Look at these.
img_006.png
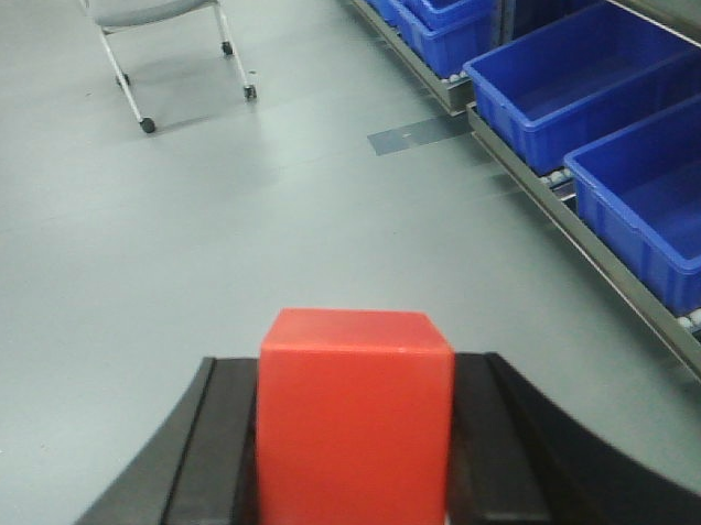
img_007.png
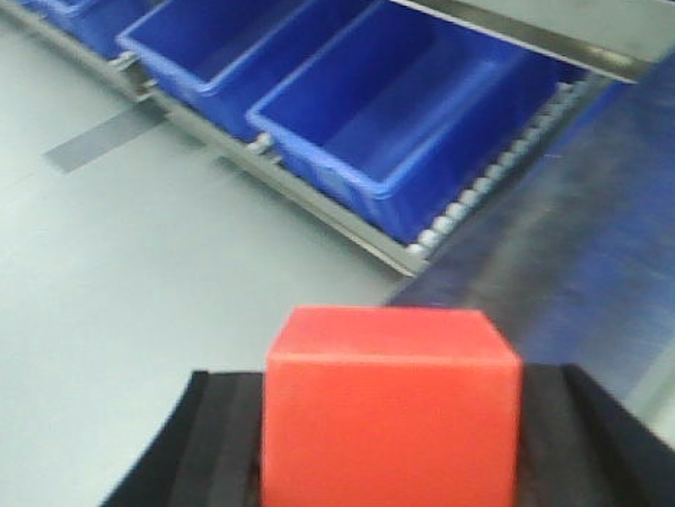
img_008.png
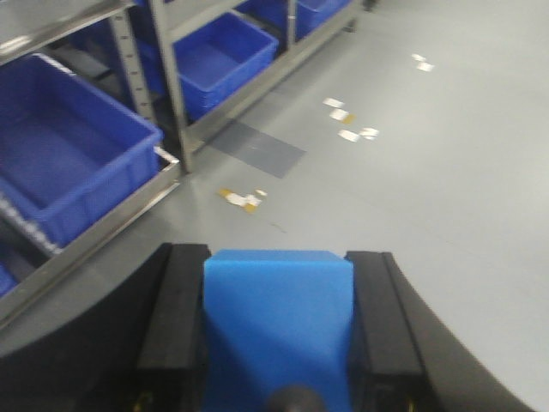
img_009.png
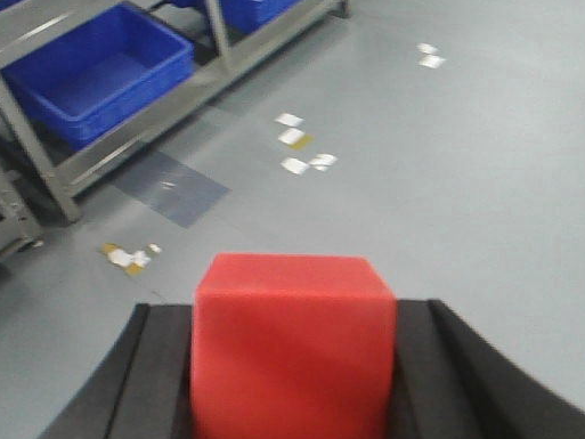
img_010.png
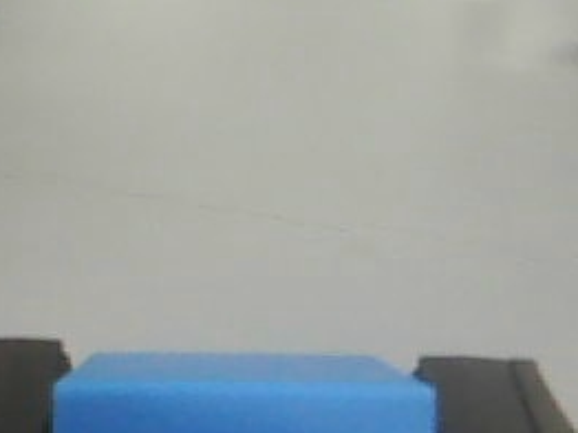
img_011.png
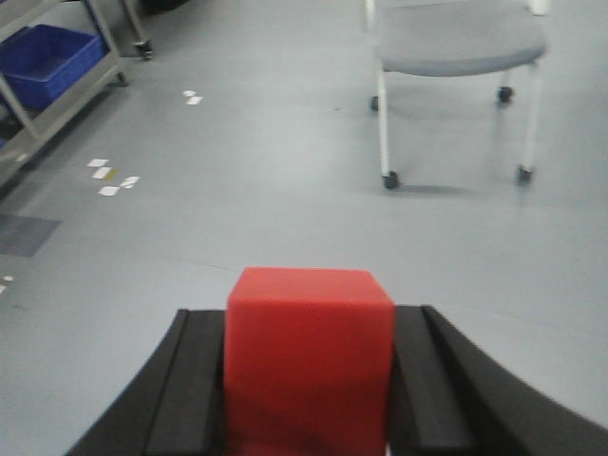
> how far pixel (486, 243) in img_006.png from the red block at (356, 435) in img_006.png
1.44m
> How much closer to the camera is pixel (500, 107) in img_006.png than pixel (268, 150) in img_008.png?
0.25m
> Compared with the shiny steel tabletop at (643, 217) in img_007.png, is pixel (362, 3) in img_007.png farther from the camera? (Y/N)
Y
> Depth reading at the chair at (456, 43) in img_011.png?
1.31m
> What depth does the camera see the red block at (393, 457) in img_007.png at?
0.10m
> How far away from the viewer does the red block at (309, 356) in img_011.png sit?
0.09m
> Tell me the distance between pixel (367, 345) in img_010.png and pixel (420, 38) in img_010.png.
0.57m
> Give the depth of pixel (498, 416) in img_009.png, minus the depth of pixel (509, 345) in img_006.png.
-1.19m
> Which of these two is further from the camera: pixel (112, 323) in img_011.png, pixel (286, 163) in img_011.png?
Pixel (286, 163) in img_011.png
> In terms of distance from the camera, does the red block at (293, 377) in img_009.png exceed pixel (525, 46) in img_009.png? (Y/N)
N
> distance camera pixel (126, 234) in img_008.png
1.31m
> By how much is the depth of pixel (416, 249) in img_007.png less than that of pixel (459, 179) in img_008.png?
0.36m
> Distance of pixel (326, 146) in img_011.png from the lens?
1.75m
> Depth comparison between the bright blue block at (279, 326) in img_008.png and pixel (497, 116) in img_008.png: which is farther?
Pixel (497, 116) in img_008.png
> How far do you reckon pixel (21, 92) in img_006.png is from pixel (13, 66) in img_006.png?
0.33m
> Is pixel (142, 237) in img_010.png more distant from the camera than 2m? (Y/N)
N
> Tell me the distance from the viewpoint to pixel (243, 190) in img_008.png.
1.43m
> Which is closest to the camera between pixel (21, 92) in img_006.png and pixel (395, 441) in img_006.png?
Pixel (395, 441) in img_006.png
